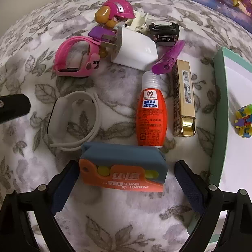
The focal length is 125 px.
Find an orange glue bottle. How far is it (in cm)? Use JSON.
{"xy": [150, 113], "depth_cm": 10.2}
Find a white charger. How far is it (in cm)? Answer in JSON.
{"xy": [137, 50], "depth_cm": 10.0}
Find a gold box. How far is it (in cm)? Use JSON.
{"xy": [183, 98], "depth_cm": 10.2}
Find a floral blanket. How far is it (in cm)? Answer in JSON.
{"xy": [110, 221], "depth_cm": 10.3}
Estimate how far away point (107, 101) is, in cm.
12.6
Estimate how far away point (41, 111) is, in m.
0.130
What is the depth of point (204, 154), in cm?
11.0
